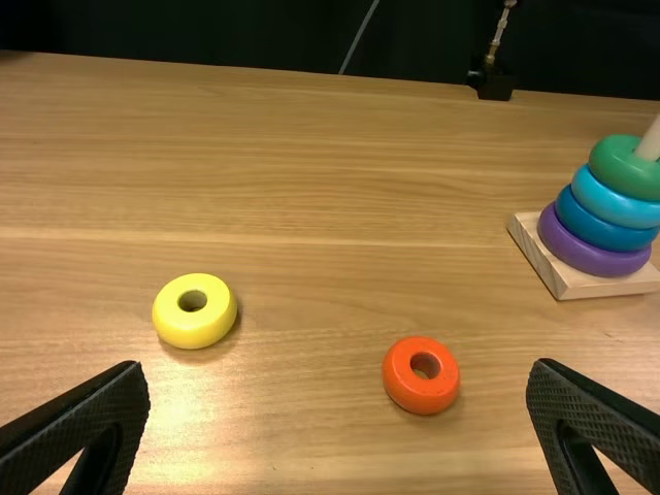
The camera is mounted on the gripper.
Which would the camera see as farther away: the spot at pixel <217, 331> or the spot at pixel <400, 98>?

spot at pixel <400, 98>

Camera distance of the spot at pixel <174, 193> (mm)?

339

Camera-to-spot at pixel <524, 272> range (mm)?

310

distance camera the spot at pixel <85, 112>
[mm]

423

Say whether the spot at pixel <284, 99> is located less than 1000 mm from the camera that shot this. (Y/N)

Y

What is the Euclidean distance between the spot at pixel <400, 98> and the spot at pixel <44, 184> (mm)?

410

